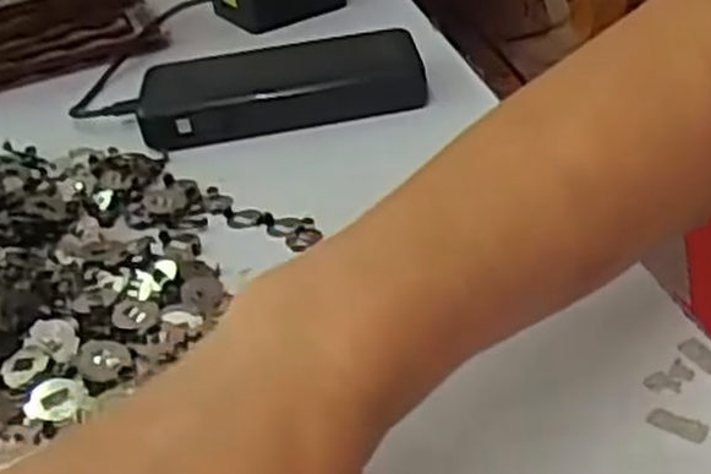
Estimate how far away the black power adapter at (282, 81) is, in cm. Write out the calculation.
Endpoints: (135, 112), (424, 66)
Physical size ≈ 16.8 cm
Apparent size = √((424 - 135)² + (112 - 66)²) = 293 px
Focal length ≈ 910 px
Distance from the camera = focal length · physical size / apparent size = 910 · 16.8 / 293 = 52.2 cm
